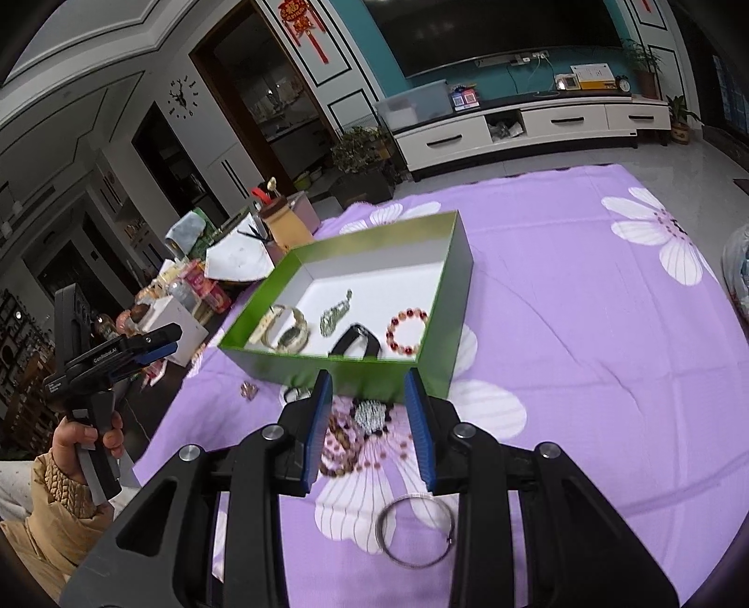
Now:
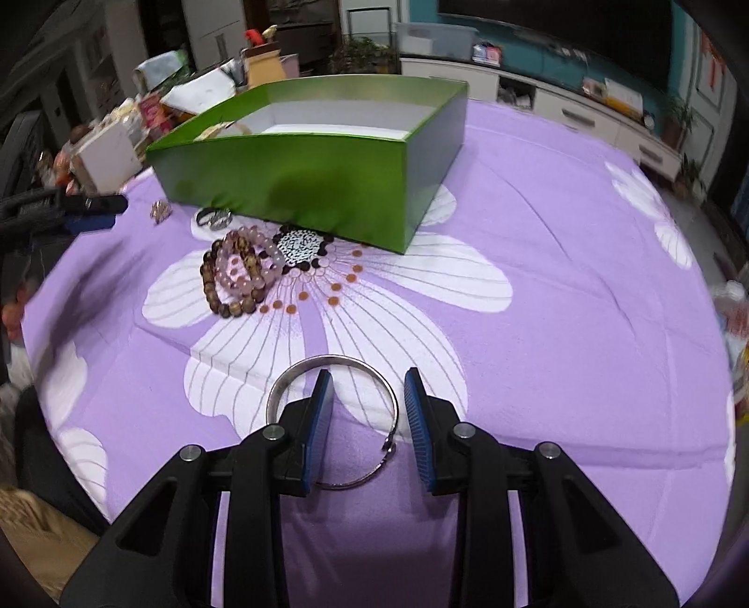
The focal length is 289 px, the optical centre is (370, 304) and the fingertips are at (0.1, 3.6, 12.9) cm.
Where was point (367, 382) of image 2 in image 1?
[433, 504]
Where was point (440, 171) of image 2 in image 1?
[461, 311]
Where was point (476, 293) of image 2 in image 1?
[499, 425]
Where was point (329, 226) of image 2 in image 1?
[388, 394]
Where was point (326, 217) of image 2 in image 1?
[384, 387]
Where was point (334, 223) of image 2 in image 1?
[390, 392]
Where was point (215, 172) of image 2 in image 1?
[283, 356]
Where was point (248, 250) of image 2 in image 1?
[336, 428]
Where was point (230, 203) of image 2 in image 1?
[306, 381]
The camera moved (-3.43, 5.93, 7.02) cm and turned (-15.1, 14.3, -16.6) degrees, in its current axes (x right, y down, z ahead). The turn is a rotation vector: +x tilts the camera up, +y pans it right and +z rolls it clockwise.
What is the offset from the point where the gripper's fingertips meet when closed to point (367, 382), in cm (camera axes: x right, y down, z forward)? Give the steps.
Match in image 1: (433, 504)
Lens distortion: noticeable, but triangulation still works here
With the camera's turn undone = (433, 504) rotated by (15.1, -14.3, 16.6) degrees = (315, 406)
Parallax in x = 315 - 367 = -52 px
Pixels from centre = 315 - 370 = -55 px
Depth = (focal length × move right - pixels from centre × move ahead) / parallax = (289 × (-3.43) - (-55) × 7.02) / (-52) = (-991.27 - (-386.1)) / (-52) = -605.17 / (-52) = 11.6 cm
Right of the camera = (x - centre x) × depth / focal length = (367 - 370) × 11.6 / 289 = -0.1 cm
Down from the camera = (y - centre y) × depth / focal length = (382 - 304) × 11.6 / 289 = 3.1 cm
Offset = (right, down, depth) - fingertips = (-0.1, 3.1, 11.6) - (0.1, 3.6, 12.9) = (-0.2, -0.5, -1.3) cm
Would the fingertips close on that exact spot? yes
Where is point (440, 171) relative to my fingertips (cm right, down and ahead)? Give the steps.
Match in image 1: (461, 311)
Lens distortion: too large to triangulate
Estimated depth ≈ 19.1 cm
Right of the camera ≈ 5.1 cm
Down from the camera ≈ -9.7 cm
Offset = (right, down, depth) - fingertips = (5.1, -9.7, 19.1) - (0.1, 3.6, 12.9) = (5.0, -13.3, 6.2) cm
Would the fingertips close on that exact spot? no
